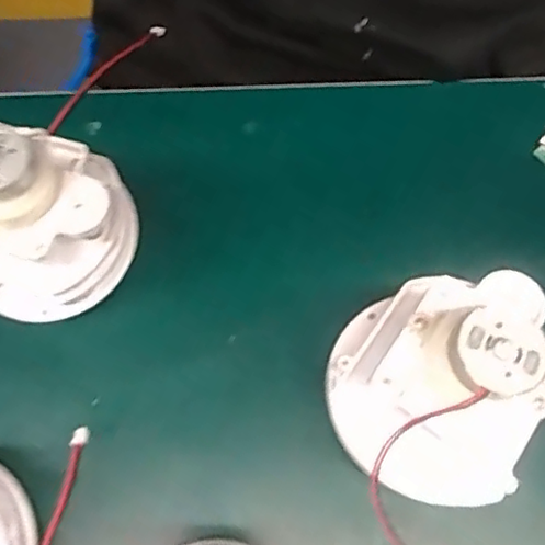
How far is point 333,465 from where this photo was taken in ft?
0.897

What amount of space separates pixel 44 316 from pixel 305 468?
0.382ft

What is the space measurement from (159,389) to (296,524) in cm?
7.0

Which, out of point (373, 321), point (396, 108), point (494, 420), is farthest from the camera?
point (396, 108)

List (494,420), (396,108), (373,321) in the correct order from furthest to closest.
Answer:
(396,108), (373,321), (494,420)

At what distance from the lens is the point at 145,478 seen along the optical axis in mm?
266

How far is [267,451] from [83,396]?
74 mm

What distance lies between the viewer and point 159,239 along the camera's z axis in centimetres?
29.0

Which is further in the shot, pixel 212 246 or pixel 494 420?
pixel 212 246

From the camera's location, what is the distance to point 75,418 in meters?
0.266

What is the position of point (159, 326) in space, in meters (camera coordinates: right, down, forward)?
(-0.047, 0.021, 0.280)

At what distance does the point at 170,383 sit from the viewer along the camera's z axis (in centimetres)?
27.6

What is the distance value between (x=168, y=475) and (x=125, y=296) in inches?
2.79

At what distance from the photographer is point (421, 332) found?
0.711 feet

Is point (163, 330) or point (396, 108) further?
point (396, 108)

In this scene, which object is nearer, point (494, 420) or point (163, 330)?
point (494, 420)

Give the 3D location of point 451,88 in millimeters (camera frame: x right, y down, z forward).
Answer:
(82, -86, 317)

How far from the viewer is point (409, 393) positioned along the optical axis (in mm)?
216

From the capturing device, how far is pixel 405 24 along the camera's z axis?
0.988 ft

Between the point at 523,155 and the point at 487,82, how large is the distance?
37 millimetres

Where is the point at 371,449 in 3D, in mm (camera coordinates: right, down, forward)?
(31, 56, 237)

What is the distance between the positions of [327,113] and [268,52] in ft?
0.169

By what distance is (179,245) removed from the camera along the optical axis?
29.0cm
